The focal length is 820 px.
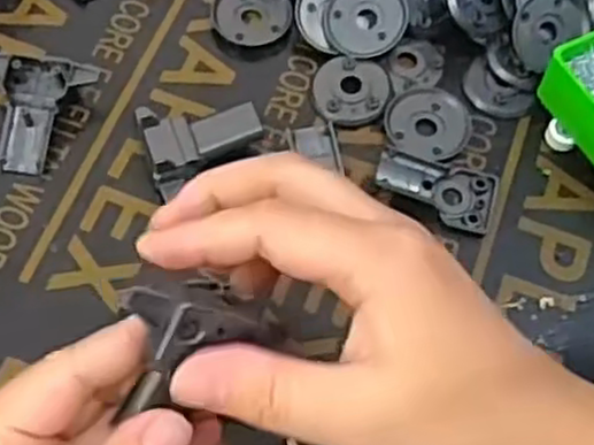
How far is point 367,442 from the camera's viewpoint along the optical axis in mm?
243

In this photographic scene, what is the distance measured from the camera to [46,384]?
24.8 cm

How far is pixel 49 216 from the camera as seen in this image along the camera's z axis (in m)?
0.395

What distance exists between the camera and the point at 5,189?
0.400 meters

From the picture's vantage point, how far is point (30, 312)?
0.372 meters

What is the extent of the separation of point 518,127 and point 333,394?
9.65 inches

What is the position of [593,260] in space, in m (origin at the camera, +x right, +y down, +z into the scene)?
(0.143, 0.019, 0.407)

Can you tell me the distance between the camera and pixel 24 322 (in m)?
0.369

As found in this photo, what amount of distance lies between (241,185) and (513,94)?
0.715 feet

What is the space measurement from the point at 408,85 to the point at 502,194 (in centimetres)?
7.6

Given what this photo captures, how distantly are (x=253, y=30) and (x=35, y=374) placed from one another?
0.844 ft

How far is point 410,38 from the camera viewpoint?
0.451m

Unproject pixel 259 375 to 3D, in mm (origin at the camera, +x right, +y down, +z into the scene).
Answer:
(-11, 45, 241)

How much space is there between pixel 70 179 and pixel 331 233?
20.0 centimetres

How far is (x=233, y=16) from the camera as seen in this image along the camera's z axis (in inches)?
17.85

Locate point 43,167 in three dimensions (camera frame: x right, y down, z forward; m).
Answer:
(-0.127, -0.027, 0.406)

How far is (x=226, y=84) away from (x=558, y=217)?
18.2 centimetres

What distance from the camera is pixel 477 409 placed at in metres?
0.249
